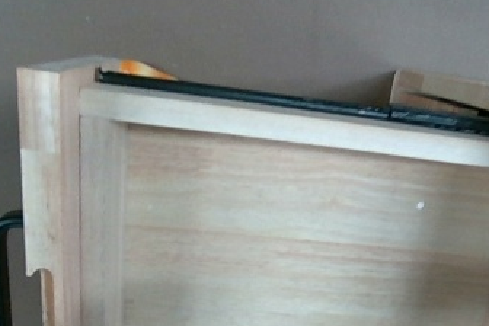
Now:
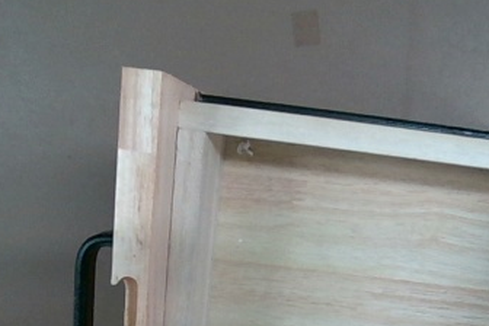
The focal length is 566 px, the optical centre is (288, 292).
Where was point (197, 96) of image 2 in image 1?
[97, 75]
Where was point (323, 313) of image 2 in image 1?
[234, 271]
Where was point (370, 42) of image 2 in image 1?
out of view
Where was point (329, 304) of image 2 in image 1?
[239, 263]
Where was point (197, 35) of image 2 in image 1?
out of view
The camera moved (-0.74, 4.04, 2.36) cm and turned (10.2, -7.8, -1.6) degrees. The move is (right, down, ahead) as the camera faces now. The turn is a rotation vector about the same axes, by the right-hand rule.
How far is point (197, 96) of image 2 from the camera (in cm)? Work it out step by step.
Match in image 1: (97, 75)
Lens distortion: small
With the camera's turn undone = (97, 75) rotated by (-10.2, 7.8, 1.6) degrees = (191, 186)
Parallax in y = 186 - 96 = 90 px
Pixels from centre = 186 - 292 = -106 px
Depth = (focal length · move down - pixels from centre · move ahead) / parallax = (566 · 4.04 - (-106) · 2.36) / 90 = (2286.64 - (-250.16)) / 90 = 2536.8 / 90 = 28.2 cm
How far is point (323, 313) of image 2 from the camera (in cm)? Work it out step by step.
Match in image 1: (234, 271)
Lens distortion: small
With the camera's turn undone = (234, 271) rotated by (-10.2, 7.8, 1.6) degrees = (310, 372)
Parallax in y = 372 - 313 = 59 px
Pixels from centre = 372 - 292 = 80 px
Depth = (focal length · move down - pixels from centre · move ahead) / parallax = (566 · 4.04 - 80 · 2.36) / 59 = (2286.64 - 188.8) / 59 = 2097.84 / 59 = 35.6 cm
